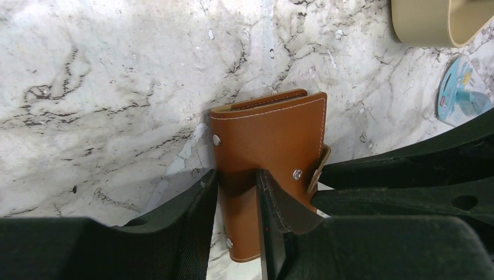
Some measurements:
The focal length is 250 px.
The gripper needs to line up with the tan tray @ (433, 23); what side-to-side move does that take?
right by 0.138 m
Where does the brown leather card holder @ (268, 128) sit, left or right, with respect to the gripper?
right
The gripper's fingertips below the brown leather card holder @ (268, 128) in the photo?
yes
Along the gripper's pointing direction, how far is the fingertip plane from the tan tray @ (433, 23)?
0.095 m
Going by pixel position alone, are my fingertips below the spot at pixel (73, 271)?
no
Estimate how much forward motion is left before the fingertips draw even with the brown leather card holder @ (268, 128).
0.017 m
